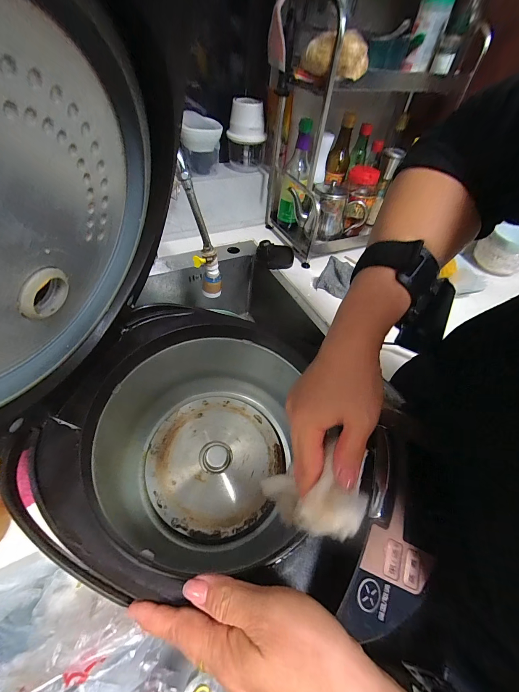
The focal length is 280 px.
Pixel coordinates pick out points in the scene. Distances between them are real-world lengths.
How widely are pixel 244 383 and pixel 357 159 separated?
0.769 meters

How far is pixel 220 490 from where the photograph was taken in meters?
0.347

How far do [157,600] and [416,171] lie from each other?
1.232 ft

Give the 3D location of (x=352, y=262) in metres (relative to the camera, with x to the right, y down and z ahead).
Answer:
(0.266, -0.238, 0.810)

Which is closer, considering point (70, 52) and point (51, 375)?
point (70, 52)

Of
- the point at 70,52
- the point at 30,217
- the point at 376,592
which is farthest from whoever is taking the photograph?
the point at 376,592

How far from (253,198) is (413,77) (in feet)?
1.438

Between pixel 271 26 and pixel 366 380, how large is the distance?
0.698 m

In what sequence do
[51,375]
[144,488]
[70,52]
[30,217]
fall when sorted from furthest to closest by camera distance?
1. [144,488]
2. [51,375]
3. [30,217]
4. [70,52]

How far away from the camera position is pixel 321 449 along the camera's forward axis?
0.706 ft

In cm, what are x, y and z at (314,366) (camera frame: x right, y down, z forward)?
(4.4, 1.6, 22.9)

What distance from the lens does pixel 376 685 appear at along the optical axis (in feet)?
0.469

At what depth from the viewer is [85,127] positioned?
0.538 feet

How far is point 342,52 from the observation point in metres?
0.506

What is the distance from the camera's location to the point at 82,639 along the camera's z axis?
29.7 centimetres

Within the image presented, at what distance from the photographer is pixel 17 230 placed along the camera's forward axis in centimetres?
15.4

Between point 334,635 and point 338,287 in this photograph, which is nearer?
point 334,635

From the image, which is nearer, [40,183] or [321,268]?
[40,183]

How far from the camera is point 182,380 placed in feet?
1.328

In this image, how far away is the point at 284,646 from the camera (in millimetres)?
147

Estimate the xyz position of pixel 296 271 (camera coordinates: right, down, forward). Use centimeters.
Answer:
(9.8, -19.5, 74.2)

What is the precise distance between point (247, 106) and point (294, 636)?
0.882 metres

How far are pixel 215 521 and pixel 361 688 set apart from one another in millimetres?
217
